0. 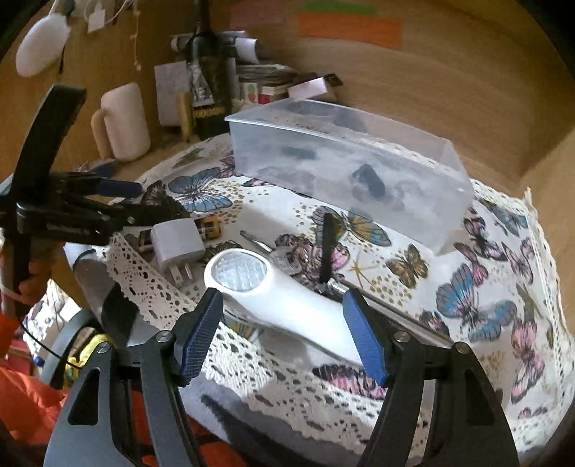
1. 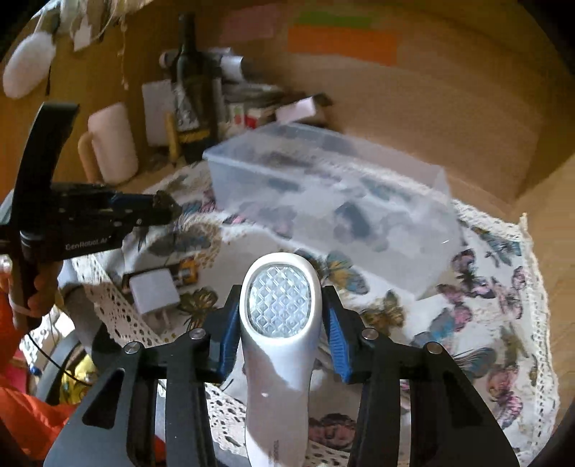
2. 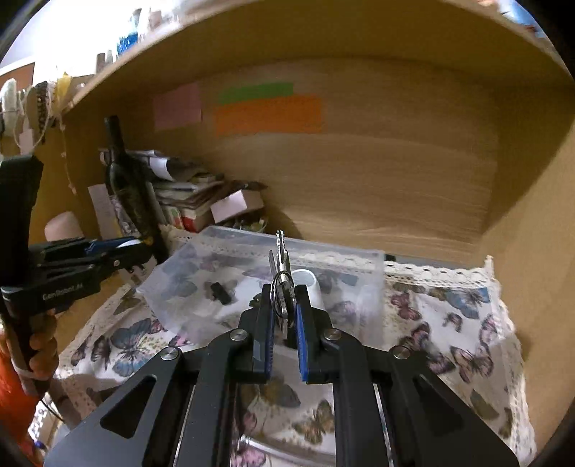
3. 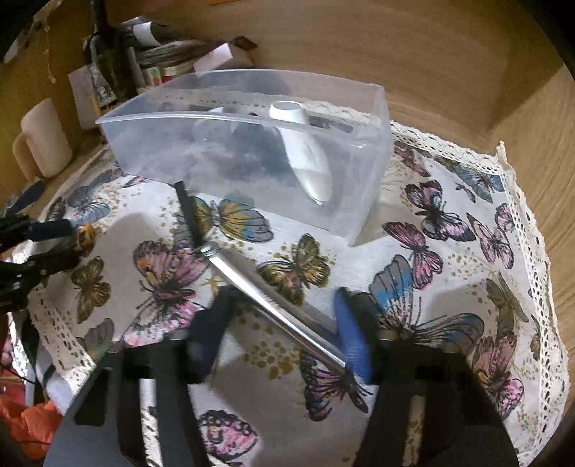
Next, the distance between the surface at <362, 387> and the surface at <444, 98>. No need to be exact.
15in

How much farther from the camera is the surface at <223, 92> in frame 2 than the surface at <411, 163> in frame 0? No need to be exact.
7in

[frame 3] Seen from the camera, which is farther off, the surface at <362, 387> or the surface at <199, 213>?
The surface at <199, 213>

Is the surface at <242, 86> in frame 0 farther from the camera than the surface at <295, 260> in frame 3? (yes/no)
Yes

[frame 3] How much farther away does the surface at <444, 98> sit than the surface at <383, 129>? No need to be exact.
5in

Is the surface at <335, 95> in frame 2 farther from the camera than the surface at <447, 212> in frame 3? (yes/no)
Yes

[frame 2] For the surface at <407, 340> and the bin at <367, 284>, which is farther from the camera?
The bin at <367, 284>

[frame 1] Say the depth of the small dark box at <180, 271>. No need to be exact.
7in

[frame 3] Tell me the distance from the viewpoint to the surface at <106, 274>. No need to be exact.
5in

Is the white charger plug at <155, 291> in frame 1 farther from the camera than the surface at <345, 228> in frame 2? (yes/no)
No

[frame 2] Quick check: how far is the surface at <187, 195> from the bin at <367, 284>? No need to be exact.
12in

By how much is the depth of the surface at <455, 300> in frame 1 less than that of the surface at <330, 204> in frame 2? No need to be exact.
8in

